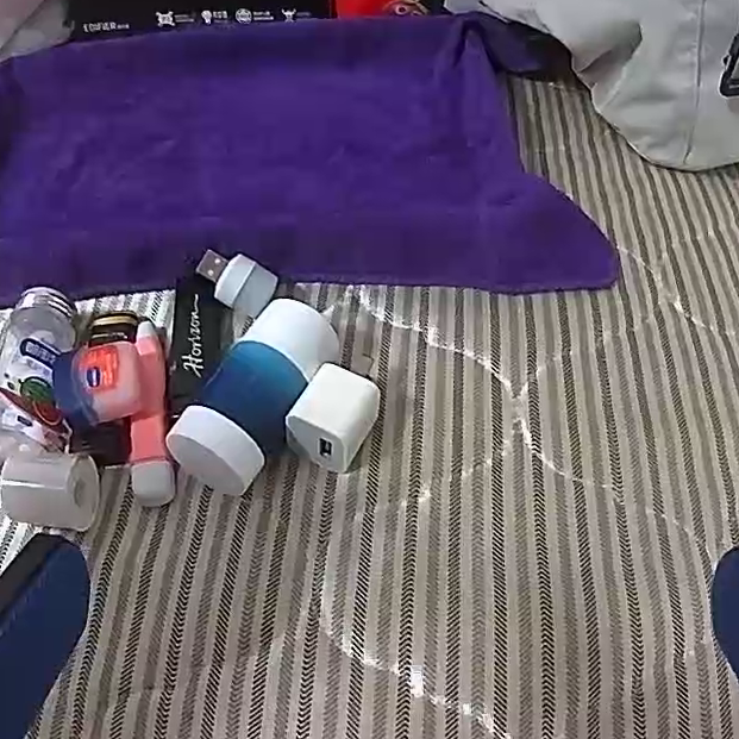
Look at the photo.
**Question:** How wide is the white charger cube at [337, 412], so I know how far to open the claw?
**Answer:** 28 mm

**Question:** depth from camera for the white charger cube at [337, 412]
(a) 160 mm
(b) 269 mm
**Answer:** b

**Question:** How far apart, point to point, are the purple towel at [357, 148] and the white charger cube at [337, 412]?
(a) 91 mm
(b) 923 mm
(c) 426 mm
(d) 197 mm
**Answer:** d

